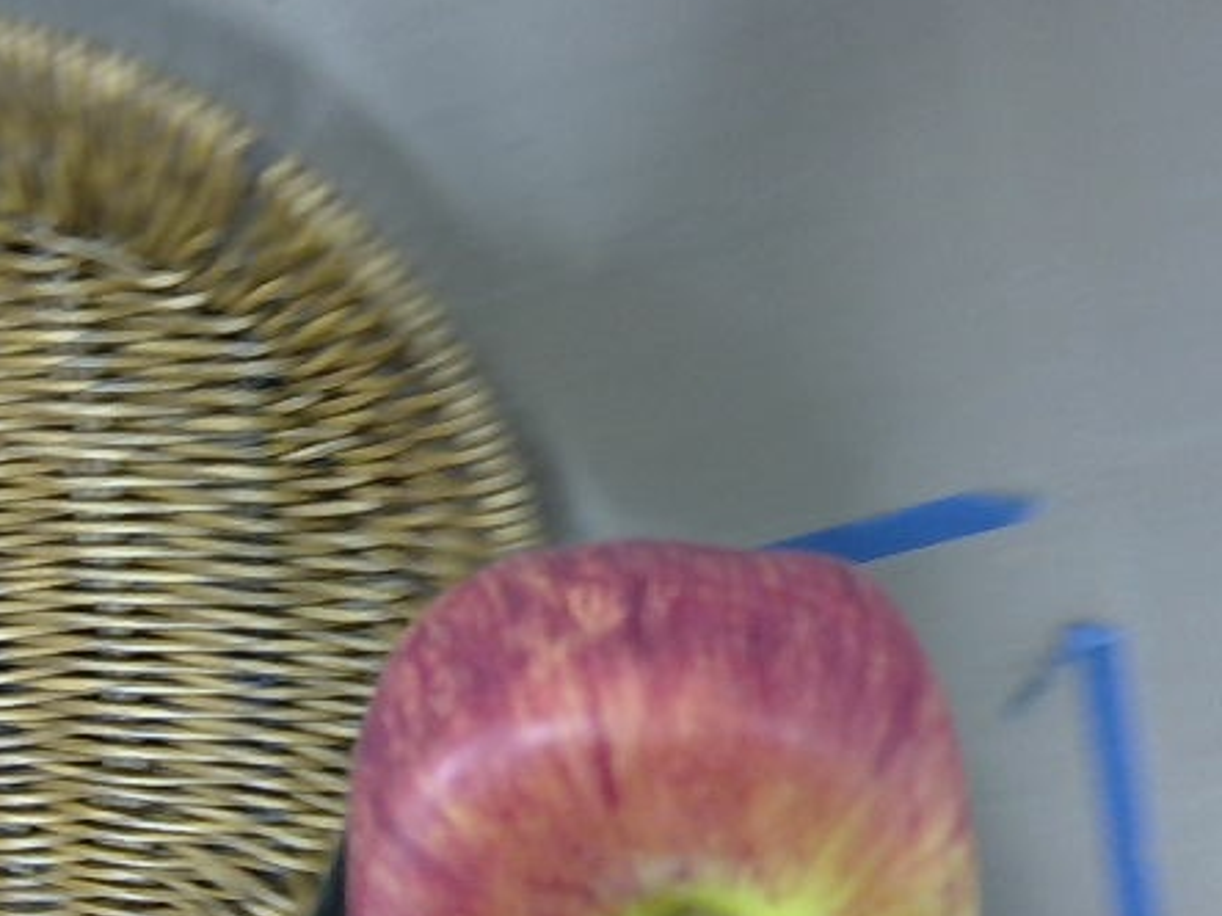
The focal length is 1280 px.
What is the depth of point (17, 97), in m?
0.24
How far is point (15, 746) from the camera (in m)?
0.29
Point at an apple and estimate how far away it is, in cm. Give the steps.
Position in the image: (663, 878)
Edges: (348, 833), (969, 833)
Apparent size = 969 - 348 = 621 px
Real size ~ 5.8 cm
Distance = focal length * real size / apparent size = 1280 * 5.8 / 621 = 12.0 cm
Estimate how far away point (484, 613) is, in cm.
12.5
